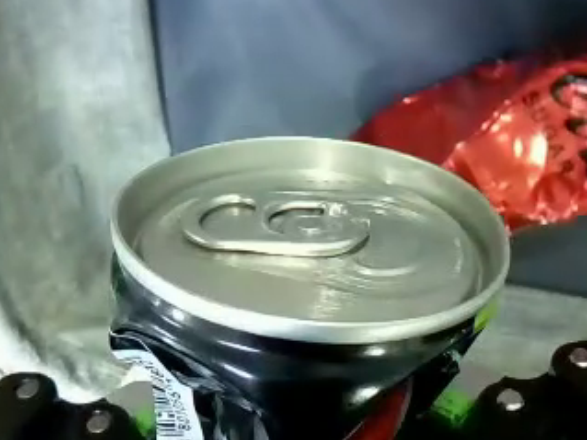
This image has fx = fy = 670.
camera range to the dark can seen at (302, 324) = 10.5 centimeters
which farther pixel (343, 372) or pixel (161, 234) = pixel (161, 234)
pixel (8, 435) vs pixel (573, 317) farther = pixel (573, 317)
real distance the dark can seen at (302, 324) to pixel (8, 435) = 5.6 centimeters
